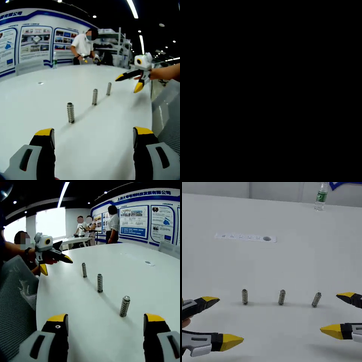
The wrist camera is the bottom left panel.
(1) From this vantage point, how far off is the wall display boards at (136,226), in mm?
Solution: Approximately 1927 millimeters
(2) Compare the depth of the surface at (171,312) and the surface at (66,253). Which is farther?
Solution: The surface at (66,253)
(3) quick check: the surface at (99,295) or the surface at (87,284) closer to cam?
Solution: The surface at (99,295)
(4) the depth at the surface at (125,232), in mm?
Solution: Approximately 2406 millimeters
(5) Which of the surface at (92,339) and the surface at (45,288) is the camera farther from?
Solution: The surface at (45,288)
